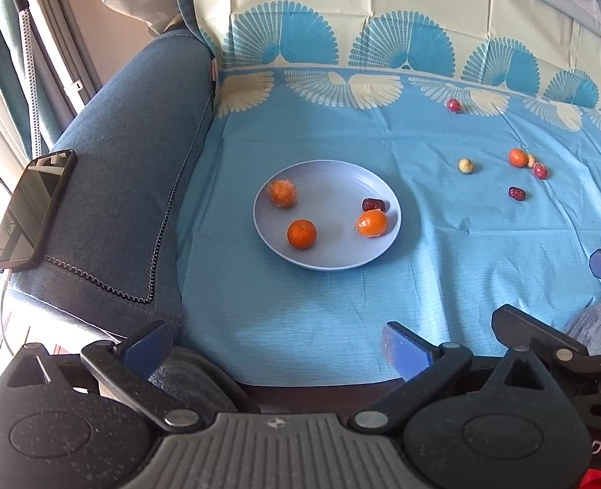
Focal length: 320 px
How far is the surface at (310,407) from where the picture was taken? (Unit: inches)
12.3 in

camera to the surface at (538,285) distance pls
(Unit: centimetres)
36.2 cm

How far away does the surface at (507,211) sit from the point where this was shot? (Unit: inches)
17.5 in

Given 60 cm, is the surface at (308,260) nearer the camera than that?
Yes

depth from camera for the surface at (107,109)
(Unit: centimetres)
37.8 cm

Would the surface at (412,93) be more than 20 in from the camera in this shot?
Yes

